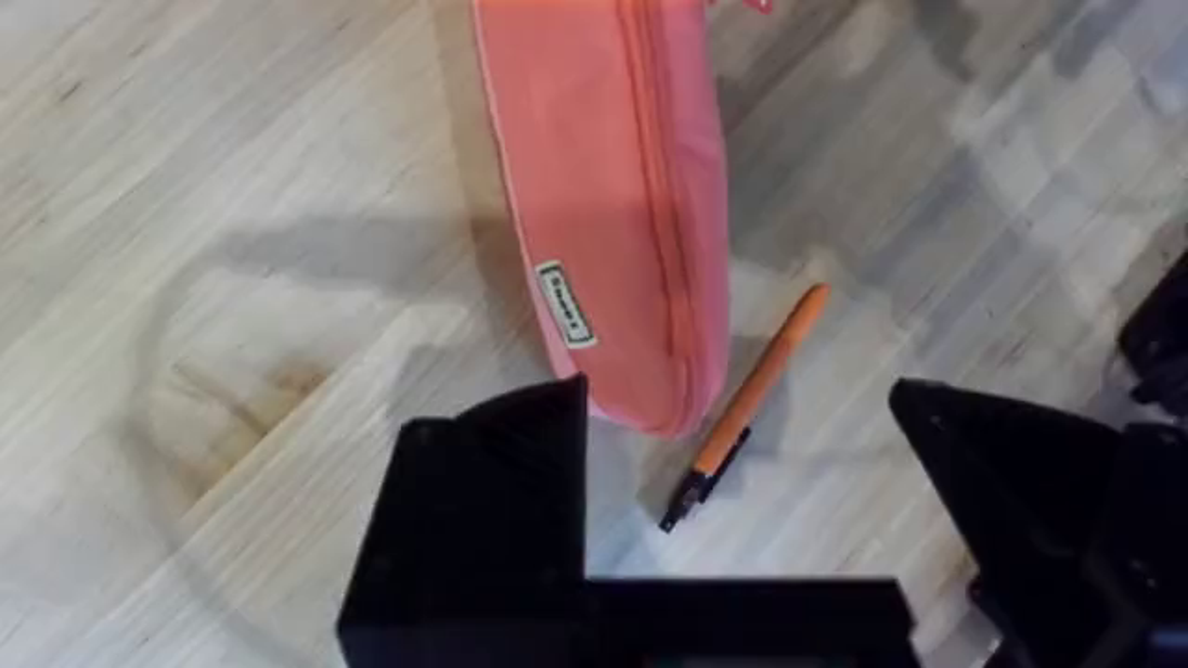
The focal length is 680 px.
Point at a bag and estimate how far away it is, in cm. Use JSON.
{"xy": [604, 205], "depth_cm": 24.2}
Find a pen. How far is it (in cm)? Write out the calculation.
Location: (747, 403)
Edge pixels: (664, 529), (828, 284)
Span in the image = sqrt((828 - 664)^2 + (529 - 284)^2) = 295 px
Real span ≈ 14.6 cm
Distance from the camera = focal length * real span / span in the image = 680 * 14.6 / 295 = 33.7 cm
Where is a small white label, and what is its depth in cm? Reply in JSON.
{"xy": [565, 305], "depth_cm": 27.0}
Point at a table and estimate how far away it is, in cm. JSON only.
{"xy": [221, 167], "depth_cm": 27.7}
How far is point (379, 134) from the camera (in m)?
0.291
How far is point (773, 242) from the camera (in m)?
0.338
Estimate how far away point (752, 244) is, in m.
0.335
